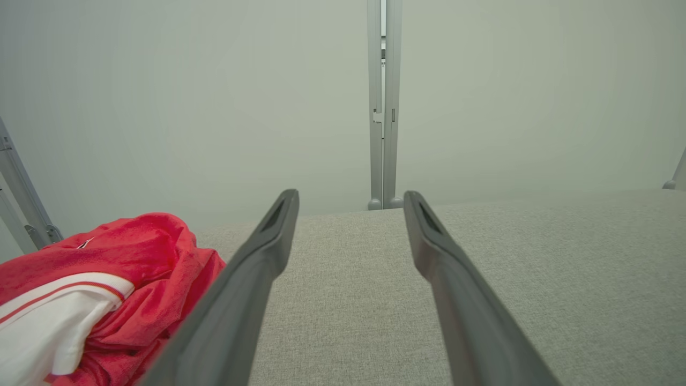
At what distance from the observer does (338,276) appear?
0.31 metres

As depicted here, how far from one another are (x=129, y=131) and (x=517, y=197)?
3.670ft

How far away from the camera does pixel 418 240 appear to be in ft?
0.28

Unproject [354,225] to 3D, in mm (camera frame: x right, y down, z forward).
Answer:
(21, 67, 421)

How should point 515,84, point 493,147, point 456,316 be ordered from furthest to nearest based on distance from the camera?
point 493,147
point 515,84
point 456,316

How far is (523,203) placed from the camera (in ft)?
1.56

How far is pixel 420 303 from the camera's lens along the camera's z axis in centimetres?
26.8

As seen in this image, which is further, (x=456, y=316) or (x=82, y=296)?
(x=82, y=296)

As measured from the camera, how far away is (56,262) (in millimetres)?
193

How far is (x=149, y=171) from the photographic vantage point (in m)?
0.71

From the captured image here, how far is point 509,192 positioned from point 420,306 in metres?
0.69

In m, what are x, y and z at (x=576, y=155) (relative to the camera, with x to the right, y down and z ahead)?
(0.695, -0.084, 0.750)

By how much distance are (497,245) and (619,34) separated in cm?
74.7

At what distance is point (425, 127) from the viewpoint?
70.5 cm

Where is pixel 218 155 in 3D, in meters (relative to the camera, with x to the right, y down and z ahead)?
(-0.332, -0.078, 0.705)

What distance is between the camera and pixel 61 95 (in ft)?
2.04

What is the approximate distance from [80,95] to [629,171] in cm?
157.8

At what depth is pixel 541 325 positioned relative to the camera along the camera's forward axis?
23.5 centimetres

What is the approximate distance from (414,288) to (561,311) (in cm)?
14.1

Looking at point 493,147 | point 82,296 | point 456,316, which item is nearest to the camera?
point 456,316

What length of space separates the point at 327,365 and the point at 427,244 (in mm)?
198

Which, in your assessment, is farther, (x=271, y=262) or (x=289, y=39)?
(x=289, y=39)
